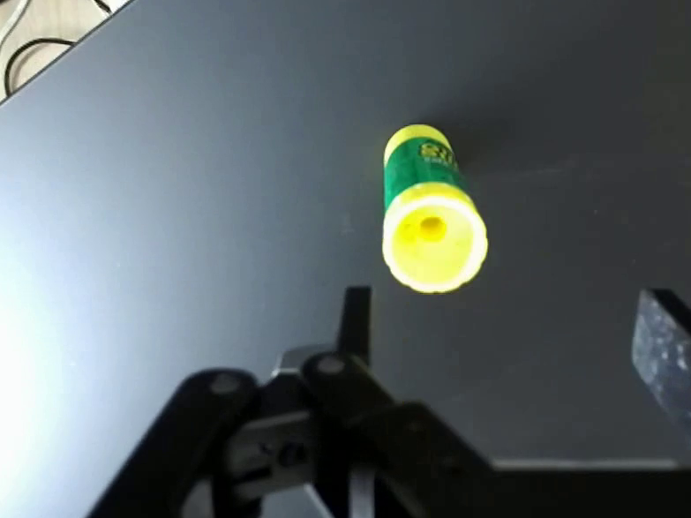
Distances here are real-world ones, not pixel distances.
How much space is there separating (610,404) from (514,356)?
0.201 ft

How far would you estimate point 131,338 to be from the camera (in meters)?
0.336

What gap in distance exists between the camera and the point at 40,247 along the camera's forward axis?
0.321 metres

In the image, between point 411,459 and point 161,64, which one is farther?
point 161,64

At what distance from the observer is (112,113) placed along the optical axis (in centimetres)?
29.7

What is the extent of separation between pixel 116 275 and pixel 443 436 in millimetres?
263

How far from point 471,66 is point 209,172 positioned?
0.129m

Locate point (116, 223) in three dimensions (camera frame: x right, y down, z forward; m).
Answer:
(-0.107, -0.017, 0.315)

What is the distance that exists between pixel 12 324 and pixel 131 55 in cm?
14.9

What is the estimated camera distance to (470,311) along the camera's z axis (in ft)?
1.060

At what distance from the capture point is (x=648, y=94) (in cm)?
28.2

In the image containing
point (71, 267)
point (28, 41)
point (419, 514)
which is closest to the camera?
point (419, 514)

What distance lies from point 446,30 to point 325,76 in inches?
2.24

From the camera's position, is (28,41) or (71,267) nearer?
(71,267)

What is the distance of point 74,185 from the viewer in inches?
12.16

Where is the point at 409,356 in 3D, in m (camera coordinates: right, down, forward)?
(0.033, 0.050, 0.334)

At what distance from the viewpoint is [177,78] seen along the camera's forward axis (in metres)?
0.290

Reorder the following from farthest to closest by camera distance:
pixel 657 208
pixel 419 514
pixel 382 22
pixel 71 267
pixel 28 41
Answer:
pixel 28 41 > pixel 71 267 > pixel 657 208 > pixel 382 22 > pixel 419 514

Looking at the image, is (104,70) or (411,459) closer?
(411,459)

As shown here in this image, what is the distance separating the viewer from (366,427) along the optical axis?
96 mm

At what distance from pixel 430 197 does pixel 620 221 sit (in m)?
0.148

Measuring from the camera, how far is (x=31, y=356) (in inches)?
13.46

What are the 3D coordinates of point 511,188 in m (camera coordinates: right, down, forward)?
(0.079, -0.033, 0.300)
